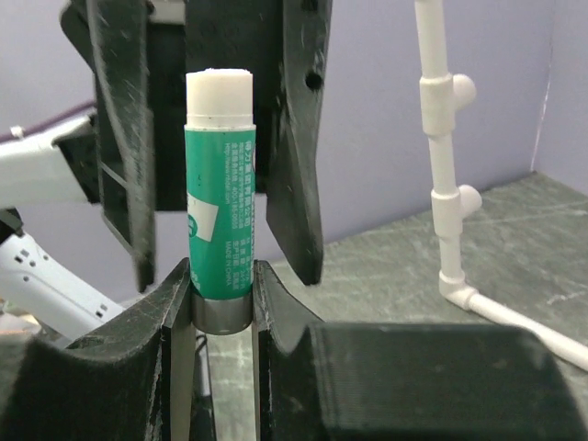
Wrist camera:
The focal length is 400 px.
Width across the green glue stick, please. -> 0.7 inches, roughly.
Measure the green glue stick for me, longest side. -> 2.9 inches, roughly.
